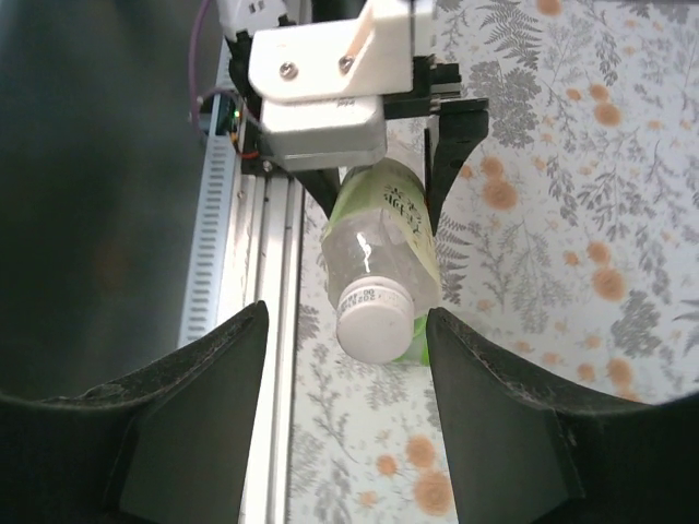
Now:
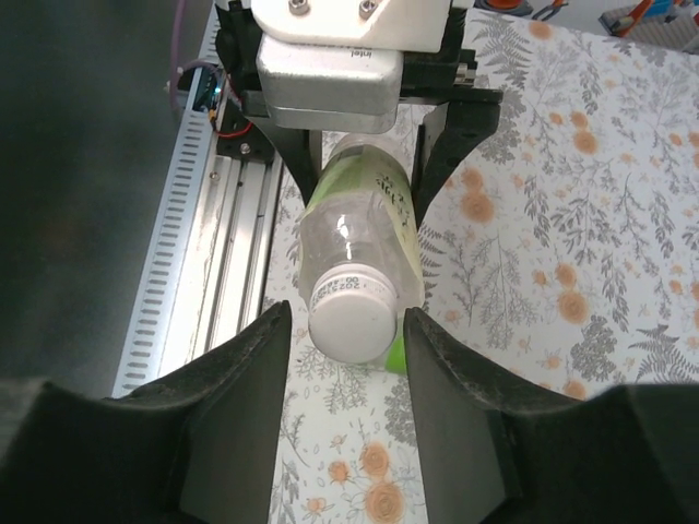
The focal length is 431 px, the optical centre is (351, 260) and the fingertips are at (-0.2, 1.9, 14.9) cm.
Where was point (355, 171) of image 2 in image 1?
[365, 189]
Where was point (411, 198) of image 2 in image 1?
[423, 201]
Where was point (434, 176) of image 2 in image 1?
[441, 177]
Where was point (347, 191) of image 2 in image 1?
[358, 211]
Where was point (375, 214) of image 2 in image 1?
[385, 228]
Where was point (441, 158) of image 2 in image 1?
[445, 162]
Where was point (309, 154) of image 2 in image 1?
[324, 175]
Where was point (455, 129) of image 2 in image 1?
[449, 139]
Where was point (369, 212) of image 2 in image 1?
[380, 227]
